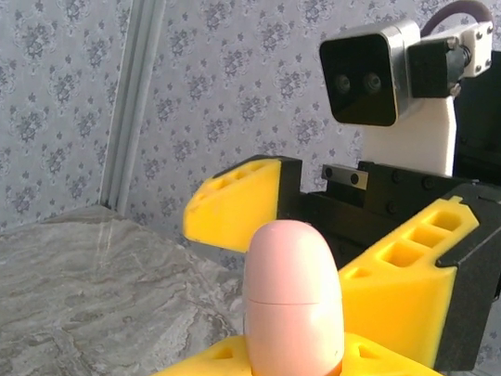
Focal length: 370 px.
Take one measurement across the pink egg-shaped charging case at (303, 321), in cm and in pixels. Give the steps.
Real span ≈ 2.1 cm
Edge pixels: (245, 326), (343, 319)
Span in the image = sqrt((343 - 245)^2 + (326 - 319)^2) = 98 px
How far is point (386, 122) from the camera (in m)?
0.156
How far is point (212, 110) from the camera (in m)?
0.722
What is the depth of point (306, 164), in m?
0.697
